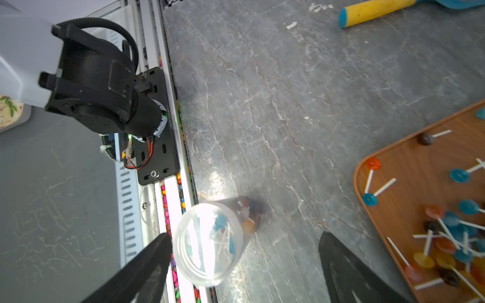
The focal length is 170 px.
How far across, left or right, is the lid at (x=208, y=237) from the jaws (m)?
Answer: left by 0.028
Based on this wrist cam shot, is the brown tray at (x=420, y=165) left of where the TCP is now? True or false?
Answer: false
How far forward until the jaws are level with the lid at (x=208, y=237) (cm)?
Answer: 2.6
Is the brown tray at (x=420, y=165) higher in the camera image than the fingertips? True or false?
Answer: true
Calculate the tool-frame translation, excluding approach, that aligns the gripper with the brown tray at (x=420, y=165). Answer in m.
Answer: right by 0.217; down by 0.025
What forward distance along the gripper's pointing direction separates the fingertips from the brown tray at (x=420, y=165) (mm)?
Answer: 118
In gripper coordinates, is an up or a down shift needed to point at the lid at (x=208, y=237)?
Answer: down
